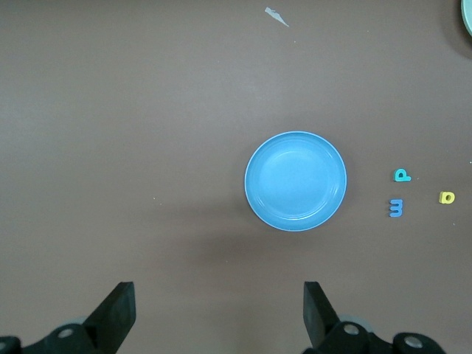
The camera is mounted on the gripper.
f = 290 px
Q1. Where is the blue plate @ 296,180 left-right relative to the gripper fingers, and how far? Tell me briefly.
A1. 0.124 m right.

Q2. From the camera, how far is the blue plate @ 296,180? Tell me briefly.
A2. 0.569 m, roughly.

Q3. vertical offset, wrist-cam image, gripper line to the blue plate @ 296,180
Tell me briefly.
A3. The blue plate @ 296,180 is 0.026 m up.

